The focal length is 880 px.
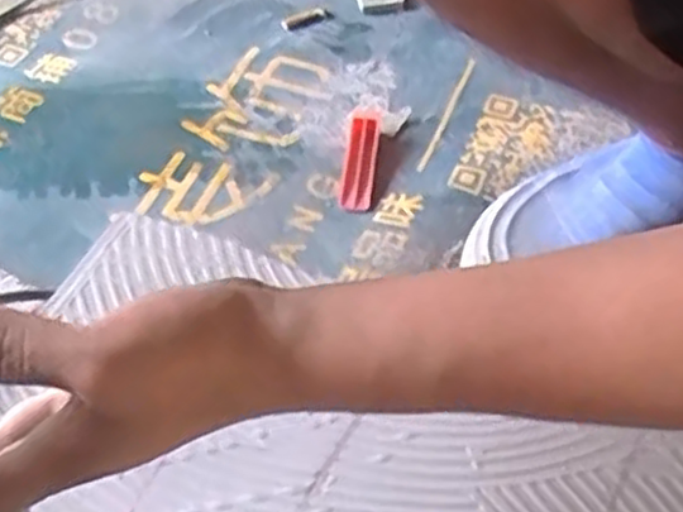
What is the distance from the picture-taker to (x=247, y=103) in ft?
2.33

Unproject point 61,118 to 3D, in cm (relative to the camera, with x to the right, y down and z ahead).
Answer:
(-22.2, -10.9, 69.8)

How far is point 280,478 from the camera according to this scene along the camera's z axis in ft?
1.47

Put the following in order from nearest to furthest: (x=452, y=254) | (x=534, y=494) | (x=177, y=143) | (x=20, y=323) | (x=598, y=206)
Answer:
(x=20, y=323)
(x=534, y=494)
(x=598, y=206)
(x=452, y=254)
(x=177, y=143)

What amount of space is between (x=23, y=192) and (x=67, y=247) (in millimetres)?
65

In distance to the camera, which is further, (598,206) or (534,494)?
(598,206)

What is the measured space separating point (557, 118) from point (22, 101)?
16.77 inches

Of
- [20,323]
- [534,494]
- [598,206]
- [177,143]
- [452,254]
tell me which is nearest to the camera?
[20,323]

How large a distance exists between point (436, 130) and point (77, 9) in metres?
0.35

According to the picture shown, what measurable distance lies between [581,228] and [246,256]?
0.21 m

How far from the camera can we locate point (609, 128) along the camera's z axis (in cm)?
67.6

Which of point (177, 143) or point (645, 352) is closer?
point (645, 352)

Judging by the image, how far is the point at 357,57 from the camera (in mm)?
743

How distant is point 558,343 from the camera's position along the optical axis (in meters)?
0.28

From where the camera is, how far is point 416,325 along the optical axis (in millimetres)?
294

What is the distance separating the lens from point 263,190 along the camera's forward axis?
0.64 meters

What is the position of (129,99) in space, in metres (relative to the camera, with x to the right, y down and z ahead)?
(-0.171, -0.127, 0.712)

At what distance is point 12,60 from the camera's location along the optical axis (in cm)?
74.7

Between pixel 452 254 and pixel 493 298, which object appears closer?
pixel 493 298

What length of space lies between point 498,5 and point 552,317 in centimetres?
13.3

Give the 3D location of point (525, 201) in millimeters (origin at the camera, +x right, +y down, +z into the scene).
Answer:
(121, -36, 576)

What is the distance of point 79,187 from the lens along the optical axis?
0.65 m

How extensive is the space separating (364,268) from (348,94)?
0.18 meters
